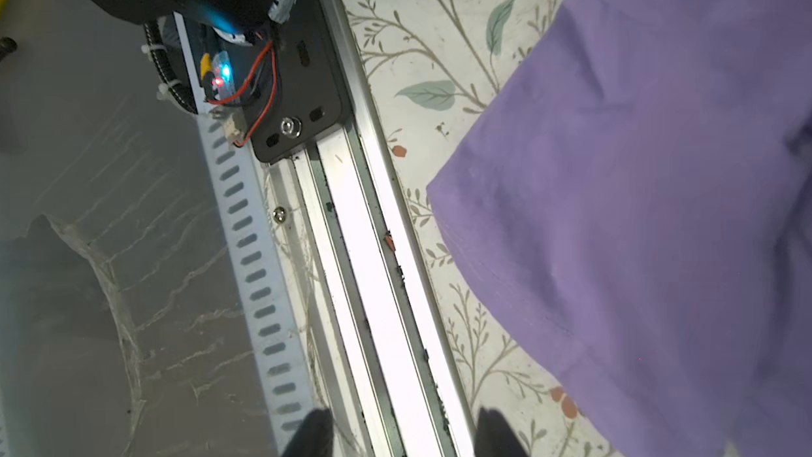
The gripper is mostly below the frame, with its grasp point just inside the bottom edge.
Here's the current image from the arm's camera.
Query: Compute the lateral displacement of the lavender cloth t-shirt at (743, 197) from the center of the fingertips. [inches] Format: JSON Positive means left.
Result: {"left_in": -5.2}
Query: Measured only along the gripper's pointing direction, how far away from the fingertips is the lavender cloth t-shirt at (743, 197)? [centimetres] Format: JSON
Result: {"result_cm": 8.6}
